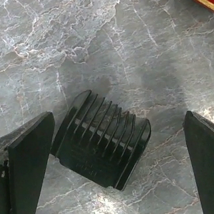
[request] Determine whether the ribbed black plastic comb guard located at (x=104, y=138) is wider than 9 centimeters.
[reply] Nope.
[request] How far does the camera sit from the ribbed black plastic comb guard located at (x=104, y=138)?
[reply] Around 14.4 centimeters.
